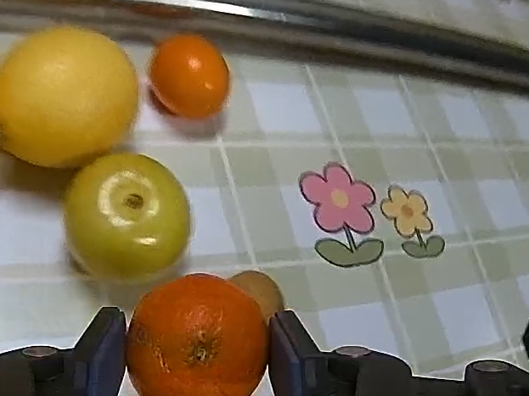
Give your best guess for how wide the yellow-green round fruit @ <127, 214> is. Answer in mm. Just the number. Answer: 43
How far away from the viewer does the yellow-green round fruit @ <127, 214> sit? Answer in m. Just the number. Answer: 0.205
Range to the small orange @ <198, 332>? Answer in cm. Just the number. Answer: 13.2
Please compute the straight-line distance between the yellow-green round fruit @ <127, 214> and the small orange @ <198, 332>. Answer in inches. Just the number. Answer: 3.1
